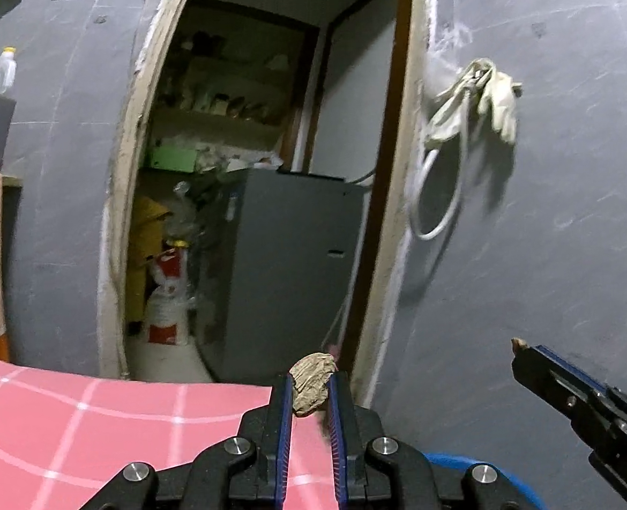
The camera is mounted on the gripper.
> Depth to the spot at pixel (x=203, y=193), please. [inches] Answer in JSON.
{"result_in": 60.2}
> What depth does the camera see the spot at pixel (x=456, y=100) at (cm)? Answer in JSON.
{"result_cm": 73.5}
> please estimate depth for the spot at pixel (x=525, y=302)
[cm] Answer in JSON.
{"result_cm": 63.7}
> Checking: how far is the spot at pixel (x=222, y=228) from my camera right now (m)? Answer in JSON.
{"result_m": 1.214}
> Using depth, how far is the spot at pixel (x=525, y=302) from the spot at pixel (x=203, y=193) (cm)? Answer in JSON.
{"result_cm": 141.4}
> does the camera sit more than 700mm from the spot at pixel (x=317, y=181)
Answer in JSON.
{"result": true}
